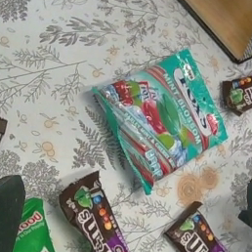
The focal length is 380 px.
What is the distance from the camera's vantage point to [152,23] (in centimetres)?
52.1

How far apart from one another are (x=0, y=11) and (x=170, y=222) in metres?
0.30

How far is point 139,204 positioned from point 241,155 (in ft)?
0.65

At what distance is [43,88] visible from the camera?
41.2 centimetres

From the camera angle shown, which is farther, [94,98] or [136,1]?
[136,1]

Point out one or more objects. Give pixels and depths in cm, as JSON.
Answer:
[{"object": "teal bag", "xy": [160, 116], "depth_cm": 45.5}]

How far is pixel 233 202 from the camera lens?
1.729 feet

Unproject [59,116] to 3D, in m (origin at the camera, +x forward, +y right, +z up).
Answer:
(0.414, -0.071, 0.010)

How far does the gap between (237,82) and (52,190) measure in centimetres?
32.2

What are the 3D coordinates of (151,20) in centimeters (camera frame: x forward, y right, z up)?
(52.3, 3.5, 14.3)

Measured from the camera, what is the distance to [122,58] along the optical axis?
479 mm

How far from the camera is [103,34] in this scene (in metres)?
0.47

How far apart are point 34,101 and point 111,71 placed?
108mm

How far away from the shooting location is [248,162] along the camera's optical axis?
0.56 m

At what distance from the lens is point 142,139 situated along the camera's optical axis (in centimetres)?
43.2

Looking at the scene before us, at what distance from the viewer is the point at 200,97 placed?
0.52 m

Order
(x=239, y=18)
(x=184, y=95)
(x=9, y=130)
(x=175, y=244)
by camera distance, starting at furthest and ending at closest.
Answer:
(x=239, y=18), (x=184, y=95), (x=175, y=244), (x=9, y=130)
